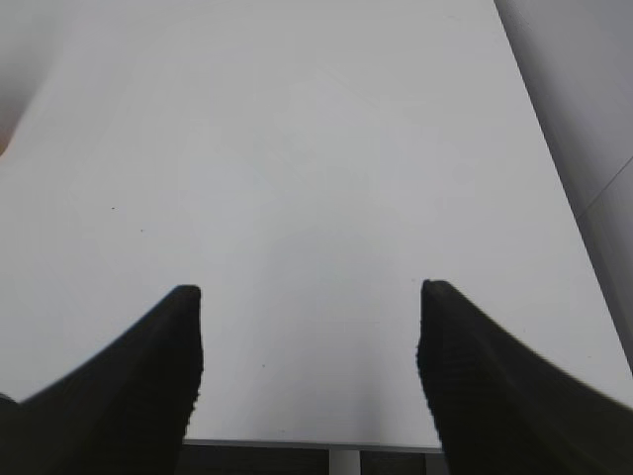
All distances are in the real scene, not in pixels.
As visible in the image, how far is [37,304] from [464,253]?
0.32 meters

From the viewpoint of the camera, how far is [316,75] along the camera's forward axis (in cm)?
51.6

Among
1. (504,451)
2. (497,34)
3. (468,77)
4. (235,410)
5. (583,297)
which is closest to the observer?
(504,451)

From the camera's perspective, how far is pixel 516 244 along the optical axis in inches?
16.19

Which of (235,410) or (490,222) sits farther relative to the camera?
(490,222)

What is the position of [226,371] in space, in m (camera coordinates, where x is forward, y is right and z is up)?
(0.324, -0.062, -0.101)

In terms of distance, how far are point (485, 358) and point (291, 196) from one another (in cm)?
33.9

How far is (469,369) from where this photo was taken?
9.0 centimetres

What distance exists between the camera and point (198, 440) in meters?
0.30

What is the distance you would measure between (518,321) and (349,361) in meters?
0.14

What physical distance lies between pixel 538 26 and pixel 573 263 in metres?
0.32

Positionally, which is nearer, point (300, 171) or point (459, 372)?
point (459, 372)

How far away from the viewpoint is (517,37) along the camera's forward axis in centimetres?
61.5

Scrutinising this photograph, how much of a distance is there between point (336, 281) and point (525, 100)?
31.4cm

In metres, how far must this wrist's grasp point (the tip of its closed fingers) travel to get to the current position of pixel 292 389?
0.22

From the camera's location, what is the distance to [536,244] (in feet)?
1.36

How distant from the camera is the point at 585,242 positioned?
1.524 feet

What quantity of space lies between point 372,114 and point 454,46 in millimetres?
167

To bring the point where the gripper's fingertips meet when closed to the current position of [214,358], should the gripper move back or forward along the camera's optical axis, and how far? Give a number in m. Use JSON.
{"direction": "forward", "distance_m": 0.207}

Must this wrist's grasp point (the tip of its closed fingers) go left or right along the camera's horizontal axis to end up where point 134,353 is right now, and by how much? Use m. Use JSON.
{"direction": "left", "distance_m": 0.031}

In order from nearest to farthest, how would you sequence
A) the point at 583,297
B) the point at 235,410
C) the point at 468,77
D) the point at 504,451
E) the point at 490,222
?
the point at 504,451, the point at 235,410, the point at 583,297, the point at 490,222, the point at 468,77

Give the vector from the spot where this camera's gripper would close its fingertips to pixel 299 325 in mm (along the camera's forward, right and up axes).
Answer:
(227, -13, -50)

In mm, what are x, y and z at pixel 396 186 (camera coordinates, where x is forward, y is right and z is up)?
(436, 70, 30)

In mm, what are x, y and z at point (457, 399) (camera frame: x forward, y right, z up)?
(97, 27, -36)

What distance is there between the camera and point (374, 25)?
0.58 m

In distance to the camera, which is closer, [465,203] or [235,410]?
[235,410]

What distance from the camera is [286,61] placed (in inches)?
20.63
